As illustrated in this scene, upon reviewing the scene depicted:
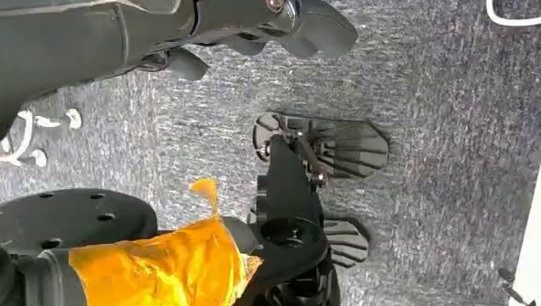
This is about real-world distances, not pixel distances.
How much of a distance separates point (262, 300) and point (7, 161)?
1126 mm

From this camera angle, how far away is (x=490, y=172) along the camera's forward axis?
0.603 meters

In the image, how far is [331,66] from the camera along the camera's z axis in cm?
65.9

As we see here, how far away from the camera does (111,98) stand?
89.2 centimetres

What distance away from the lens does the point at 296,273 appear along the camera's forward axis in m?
0.274

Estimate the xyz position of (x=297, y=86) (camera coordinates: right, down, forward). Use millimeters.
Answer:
(47, -118, 695)

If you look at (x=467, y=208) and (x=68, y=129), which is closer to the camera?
(x=467, y=208)

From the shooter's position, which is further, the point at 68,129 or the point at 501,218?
the point at 68,129

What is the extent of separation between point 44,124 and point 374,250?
0.854 metres

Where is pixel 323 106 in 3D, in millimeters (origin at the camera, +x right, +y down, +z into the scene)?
(92, -81, 684)

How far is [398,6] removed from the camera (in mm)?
590

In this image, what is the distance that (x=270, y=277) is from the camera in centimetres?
26.1

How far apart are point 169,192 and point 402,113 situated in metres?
0.539

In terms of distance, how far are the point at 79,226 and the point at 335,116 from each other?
0.524 meters

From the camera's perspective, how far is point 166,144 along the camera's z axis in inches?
33.93

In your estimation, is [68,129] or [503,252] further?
[68,129]

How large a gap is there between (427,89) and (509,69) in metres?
0.110

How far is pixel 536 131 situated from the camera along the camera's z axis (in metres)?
0.562

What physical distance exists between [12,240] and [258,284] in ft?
0.474

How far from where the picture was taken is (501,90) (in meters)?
0.565

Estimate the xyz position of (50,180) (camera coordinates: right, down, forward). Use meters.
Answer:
(-0.614, 0.077, 1.067)
